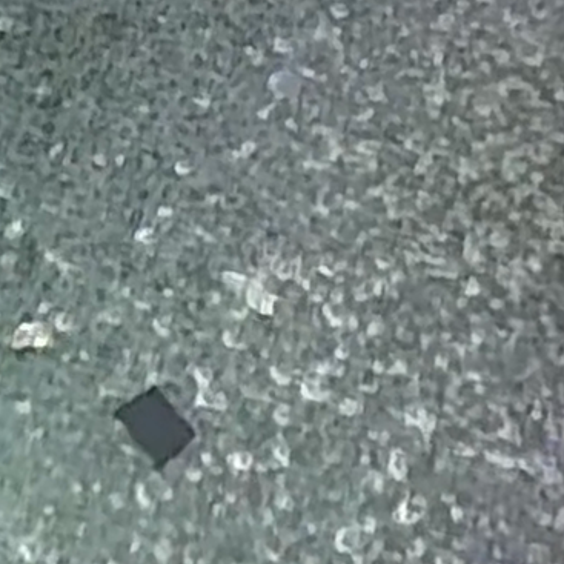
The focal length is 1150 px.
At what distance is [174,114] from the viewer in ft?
0.664

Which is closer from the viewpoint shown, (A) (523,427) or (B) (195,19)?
(A) (523,427)

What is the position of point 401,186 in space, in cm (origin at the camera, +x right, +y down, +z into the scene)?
(2.1, -1.7, 20.0)

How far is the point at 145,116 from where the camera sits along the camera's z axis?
20.2 cm

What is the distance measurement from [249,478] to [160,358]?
23 mm

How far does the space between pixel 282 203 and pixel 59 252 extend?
0.126ft

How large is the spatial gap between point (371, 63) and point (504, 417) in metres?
0.072

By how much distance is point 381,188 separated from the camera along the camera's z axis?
199 millimetres

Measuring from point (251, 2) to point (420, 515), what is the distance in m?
0.102

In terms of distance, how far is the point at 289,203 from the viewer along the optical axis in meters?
0.196

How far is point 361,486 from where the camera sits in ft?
0.564

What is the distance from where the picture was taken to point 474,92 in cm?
21.3

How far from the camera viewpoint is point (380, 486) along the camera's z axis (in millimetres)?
172

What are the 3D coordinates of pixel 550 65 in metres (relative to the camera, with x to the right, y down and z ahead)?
(0.051, -0.041, 0.218)

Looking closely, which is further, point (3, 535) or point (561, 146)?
point (561, 146)

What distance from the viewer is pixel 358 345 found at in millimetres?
183

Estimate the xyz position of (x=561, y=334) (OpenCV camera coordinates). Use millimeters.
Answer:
(44, 8, 189)

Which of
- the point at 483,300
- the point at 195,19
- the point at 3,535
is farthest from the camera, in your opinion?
the point at 195,19

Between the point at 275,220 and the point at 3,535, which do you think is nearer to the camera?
the point at 3,535

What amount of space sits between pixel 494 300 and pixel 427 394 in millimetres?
21

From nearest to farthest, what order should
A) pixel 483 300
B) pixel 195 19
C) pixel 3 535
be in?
pixel 3 535 < pixel 483 300 < pixel 195 19

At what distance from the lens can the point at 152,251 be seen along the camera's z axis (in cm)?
18.7

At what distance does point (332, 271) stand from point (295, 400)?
0.078 ft
